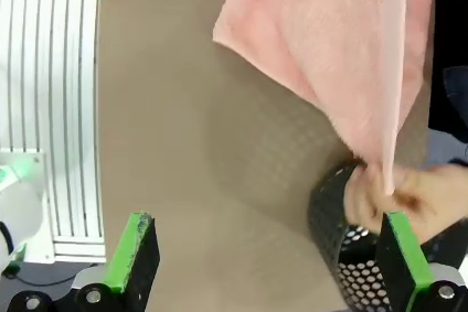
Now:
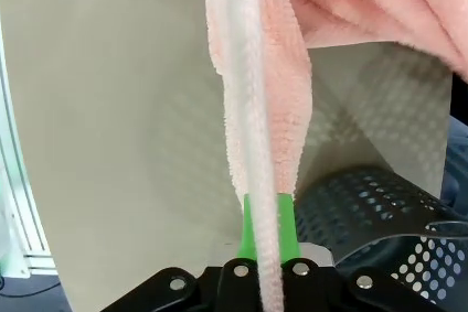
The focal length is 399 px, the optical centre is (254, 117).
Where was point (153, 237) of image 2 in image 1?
[201, 211]
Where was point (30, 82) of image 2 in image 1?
[118, 68]
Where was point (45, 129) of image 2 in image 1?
[125, 110]
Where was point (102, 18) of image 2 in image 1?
[188, 26]
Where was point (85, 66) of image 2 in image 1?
[169, 62]
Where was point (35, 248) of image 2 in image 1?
[65, 234]
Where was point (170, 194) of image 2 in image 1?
[221, 173]
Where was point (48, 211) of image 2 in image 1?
[110, 183]
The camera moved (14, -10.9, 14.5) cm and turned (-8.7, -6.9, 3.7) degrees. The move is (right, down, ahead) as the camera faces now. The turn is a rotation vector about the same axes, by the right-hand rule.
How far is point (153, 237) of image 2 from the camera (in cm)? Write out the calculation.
In image 1: (201, 211)
Lens distortion: too large to triangulate
Depth ≈ 53.3 cm
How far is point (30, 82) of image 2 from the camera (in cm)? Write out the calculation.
In image 1: (118, 68)
Lens distortion: too large to triangulate
Depth ≈ 45.4 cm
